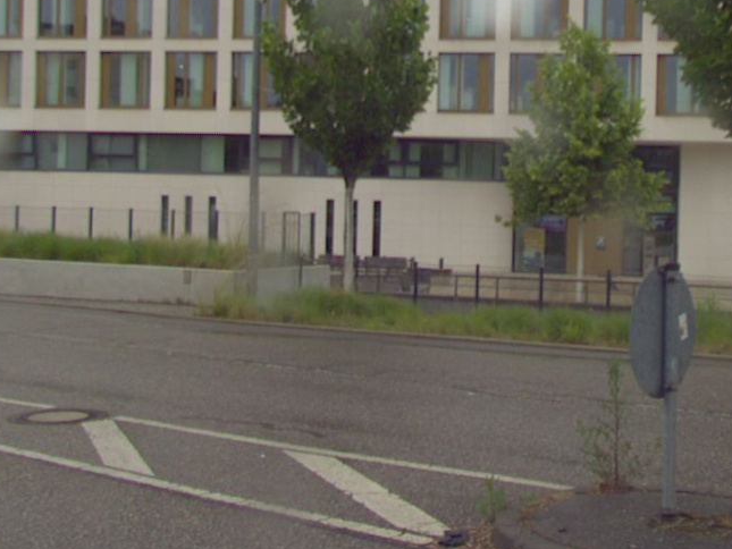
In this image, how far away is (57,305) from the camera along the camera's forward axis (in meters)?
20.6

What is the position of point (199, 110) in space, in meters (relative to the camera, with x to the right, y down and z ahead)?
(-7.87, -7.59, 53.39)

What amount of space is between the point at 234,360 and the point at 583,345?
4470 mm

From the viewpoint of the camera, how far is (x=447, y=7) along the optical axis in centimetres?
5121

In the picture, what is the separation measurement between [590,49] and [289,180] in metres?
26.1

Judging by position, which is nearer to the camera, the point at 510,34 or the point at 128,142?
the point at 510,34

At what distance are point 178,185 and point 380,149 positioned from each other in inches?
1439

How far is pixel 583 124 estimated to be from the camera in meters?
27.5

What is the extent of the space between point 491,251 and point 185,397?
44046 mm

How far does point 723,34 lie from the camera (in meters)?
14.2

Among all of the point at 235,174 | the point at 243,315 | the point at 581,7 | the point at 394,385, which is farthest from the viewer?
the point at 235,174

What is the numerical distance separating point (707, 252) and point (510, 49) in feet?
41.8

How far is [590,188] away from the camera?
27748 mm

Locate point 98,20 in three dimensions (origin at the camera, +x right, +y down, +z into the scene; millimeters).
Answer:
(-12751, -11760, 53683)

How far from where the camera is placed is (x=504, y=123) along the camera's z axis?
50646 millimetres

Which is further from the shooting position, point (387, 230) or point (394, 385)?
point (387, 230)

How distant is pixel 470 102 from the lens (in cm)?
5162

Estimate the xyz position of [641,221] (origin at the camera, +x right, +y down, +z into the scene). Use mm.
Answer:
(6847, -1286, 27941)

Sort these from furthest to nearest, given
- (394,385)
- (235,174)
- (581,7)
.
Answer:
(235,174) > (581,7) > (394,385)

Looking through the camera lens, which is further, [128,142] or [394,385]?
[128,142]

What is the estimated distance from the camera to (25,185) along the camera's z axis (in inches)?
2149

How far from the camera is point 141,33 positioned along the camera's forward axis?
53.6 meters

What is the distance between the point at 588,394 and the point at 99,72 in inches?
1860
